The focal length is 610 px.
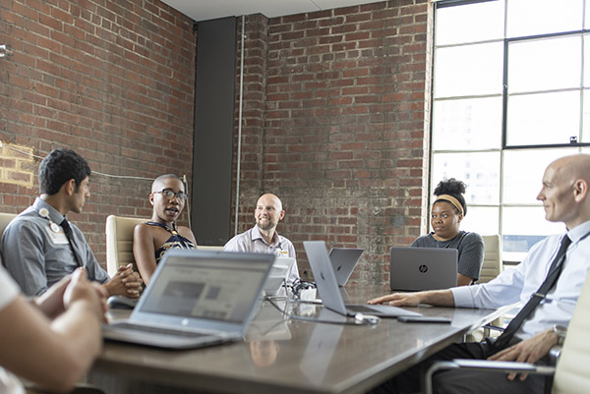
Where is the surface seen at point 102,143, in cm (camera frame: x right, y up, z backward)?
(-156, 43, -490)

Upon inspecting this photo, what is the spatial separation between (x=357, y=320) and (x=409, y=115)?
355 cm

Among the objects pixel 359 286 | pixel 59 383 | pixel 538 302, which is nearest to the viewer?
pixel 59 383

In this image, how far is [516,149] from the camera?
16.8 ft

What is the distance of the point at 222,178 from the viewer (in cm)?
582

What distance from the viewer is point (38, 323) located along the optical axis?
3.40 feet

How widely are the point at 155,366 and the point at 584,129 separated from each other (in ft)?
15.0

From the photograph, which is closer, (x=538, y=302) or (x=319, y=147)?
(x=538, y=302)

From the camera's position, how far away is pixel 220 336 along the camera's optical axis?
1447 mm

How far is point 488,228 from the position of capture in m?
5.17

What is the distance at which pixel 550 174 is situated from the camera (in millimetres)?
2455

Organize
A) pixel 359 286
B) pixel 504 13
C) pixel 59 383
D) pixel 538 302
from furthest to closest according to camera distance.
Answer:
pixel 504 13, pixel 359 286, pixel 538 302, pixel 59 383

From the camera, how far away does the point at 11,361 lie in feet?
3.37

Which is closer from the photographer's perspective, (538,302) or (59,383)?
(59,383)

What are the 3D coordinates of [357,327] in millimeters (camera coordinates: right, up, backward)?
(200, -419, -1942)

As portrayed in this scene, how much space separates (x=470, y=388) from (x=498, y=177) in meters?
3.47

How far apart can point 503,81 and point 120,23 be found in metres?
3.29

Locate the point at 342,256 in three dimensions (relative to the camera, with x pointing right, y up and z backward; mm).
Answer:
(271, -340, -3438)

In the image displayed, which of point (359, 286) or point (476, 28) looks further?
point (476, 28)

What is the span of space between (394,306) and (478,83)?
127 inches

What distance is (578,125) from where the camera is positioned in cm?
491

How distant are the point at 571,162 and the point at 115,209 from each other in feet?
12.1

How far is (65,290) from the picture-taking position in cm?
159
